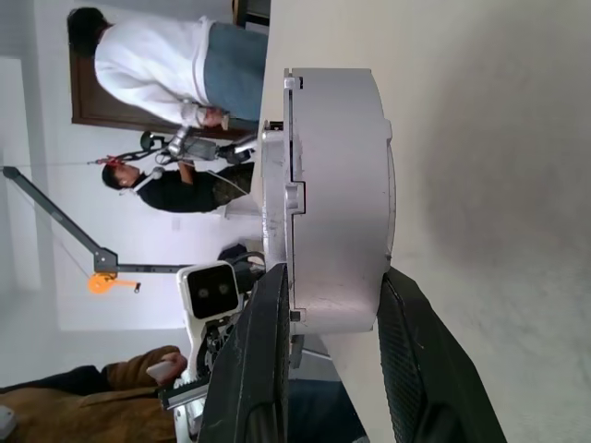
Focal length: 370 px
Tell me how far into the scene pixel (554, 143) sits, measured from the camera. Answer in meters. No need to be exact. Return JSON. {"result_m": 0.11}
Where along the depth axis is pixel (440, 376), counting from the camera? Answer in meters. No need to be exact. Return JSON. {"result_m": 0.06}
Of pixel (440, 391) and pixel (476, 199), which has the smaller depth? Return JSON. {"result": "pixel (440, 391)"}
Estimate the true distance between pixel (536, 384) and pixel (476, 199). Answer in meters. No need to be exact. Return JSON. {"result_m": 0.07}
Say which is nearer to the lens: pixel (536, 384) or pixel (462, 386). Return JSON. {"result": "pixel (462, 386)"}
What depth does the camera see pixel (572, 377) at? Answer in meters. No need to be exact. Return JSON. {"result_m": 0.11}
